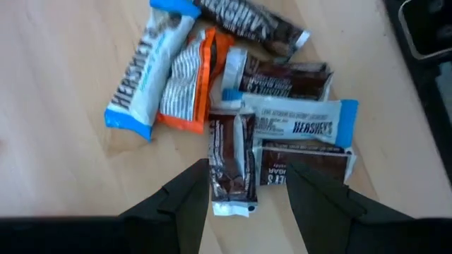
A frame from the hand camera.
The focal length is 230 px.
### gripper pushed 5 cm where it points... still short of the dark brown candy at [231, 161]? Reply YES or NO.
NO.

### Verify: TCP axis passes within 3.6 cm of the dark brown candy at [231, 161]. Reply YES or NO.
YES.

